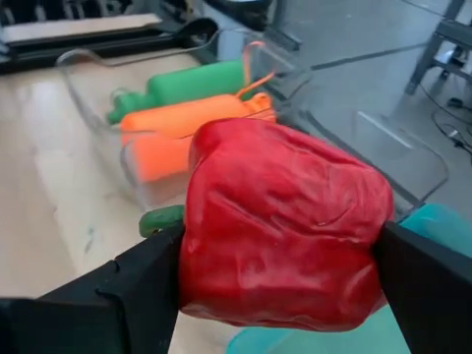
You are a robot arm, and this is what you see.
Prompt: Could you tell me the side and height adjustment to line the gripper up with the green bottle at [198, 83], in inches?
Response: The offset is 2.9 inches left and 1.1 inches up.

Prompt: how far from the red bell pepper at [289, 203] are the gripper tips right now
Answer in inches.
Response: Around 1.1 inches, I'd say.

Prompt: How far should the end effector advance along its axis to be level with the green bottle at [198, 83], in inches?
Response: The green bottle at [198, 83]: 12.7 inches.

